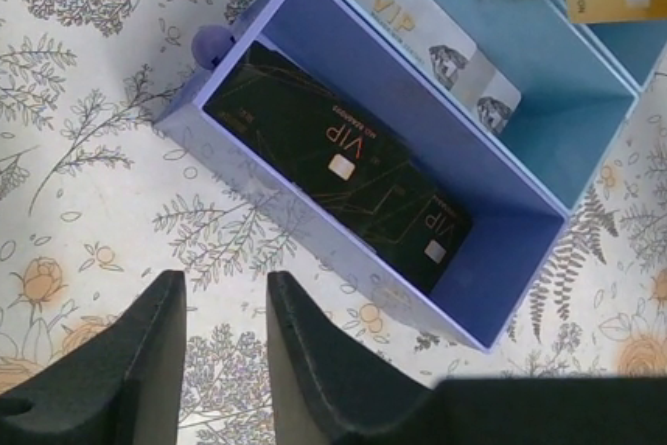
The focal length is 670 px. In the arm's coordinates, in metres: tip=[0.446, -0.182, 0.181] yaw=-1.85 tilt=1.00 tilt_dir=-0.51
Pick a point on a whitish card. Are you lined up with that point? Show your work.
Whitish card: at (423, 30)
Going straight down, the gripper lands at: (109, 261)
Gap right in the image ≈ 0.154 m
Gap up in the image ≈ 0.118 m
Image right, in the arm's axes = (cos(yaw), sin(yaw)) = (cos(-1.85), sin(-1.85)) = (-0.276, -0.961)
Image up, in the arm's axes = (-sin(yaw), cos(yaw)) = (0.961, -0.276)
Move = gap right × image right + gap up × image up = 0.154 × (-0.276, -0.961) + 0.118 × (0.961, -0.276) = (0.071, -0.181) m
Target = tip + move = (0.446, -0.182) + (0.071, -0.181) = (0.517, -0.363) m
Distance to move = √(0.071² + (-0.181)²) = 0.194 m
Lined up (within 0.02 m)? 0.194 ≥ 0.02, so no
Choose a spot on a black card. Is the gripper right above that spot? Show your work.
Black card: at (338, 170)
Going straight down, the gripper lands at: (109, 261)
Gap right in the image ≈ 0.102 m
Gap up in the image ≈ 0.043 m
Image right, in the arm's axes = (cos(yaw), sin(yaw)) = (cos(-1.85), sin(-1.85)) = (-0.276, -0.961)
Image up, in the arm's axes = (-sin(yaw), cos(yaw)) = (0.961, -0.276)
Move = gap right × image right + gap up × image up = 0.102 × (-0.276, -0.961) + 0.043 × (0.961, -0.276) = (0.013, -0.110) m
Target = tip + move = (0.446, -0.182) + (0.013, -0.110) = (0.459, -0.292) m
Distance to move = √(0.013² + (-0.110)²) = 0.111 m
Lined up (within 0.02 m)? 0.111 ≥ 0.02, so no
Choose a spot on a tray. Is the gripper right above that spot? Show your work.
Tray: at (509, 14)
Going straight down, the gripper lands at: (109, 261)
Gap right in the image ≈ 0.181 m
Gap up in the image ≈ 0.120 m
Image right, in the arm's axes = (cos(yaw), sin(yaw)) = (cos(-1.85), sin(-1.85)) = (-0.276, -0.961)
Image up, in the arm's axes = (-sin(yaw), cos(yaw)) = (0.961, -0.276)
Move = gap right × image right + gap up × image up = 0.181 × (-0.276, -0.961) + 0.120 × (0.961, -0.276) = (0.065, -0.207) m
Target = tip + move = (0.446, -0.182) + (0.065, -0.207) = (0.511, -0.389) m
Distance to move = √(0.065² + (-0.207)²) = 0.217 m
Lined up (within 0.02 m)? 0.217 ≥ 0.02, so no
